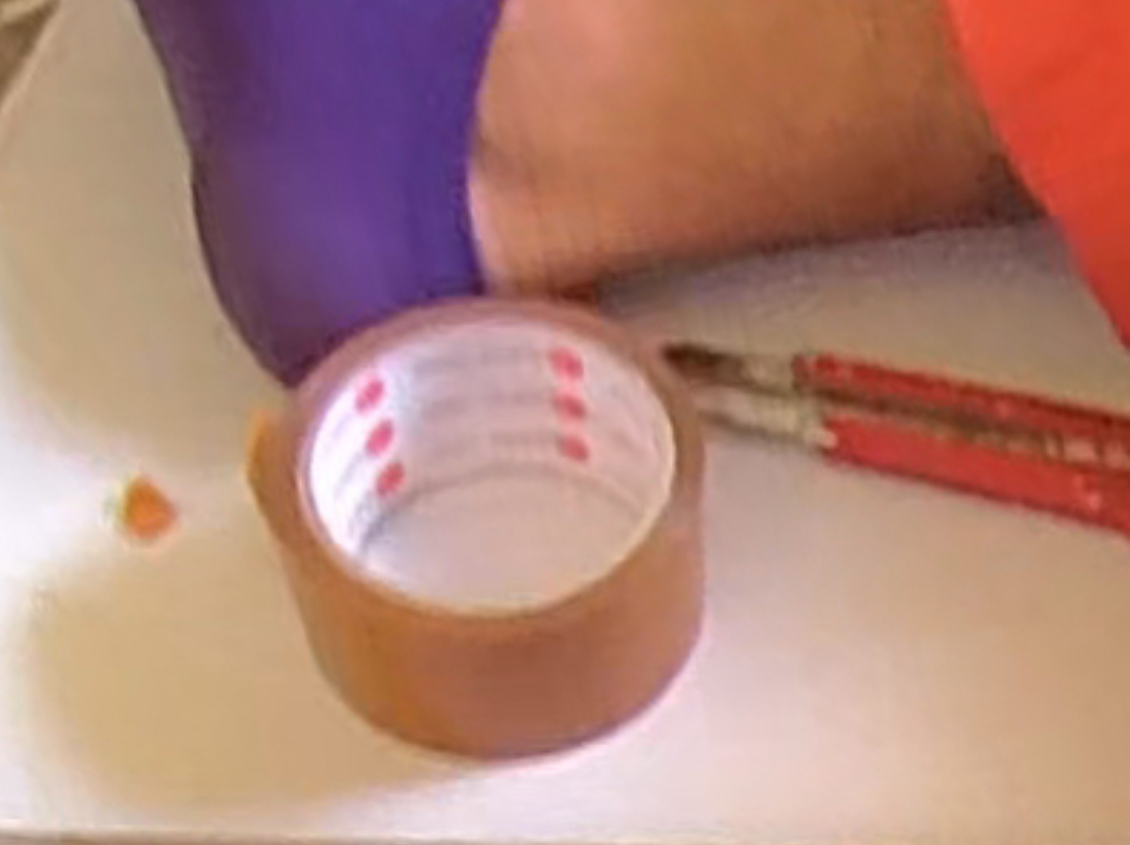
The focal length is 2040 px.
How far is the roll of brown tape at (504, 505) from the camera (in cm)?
46.2
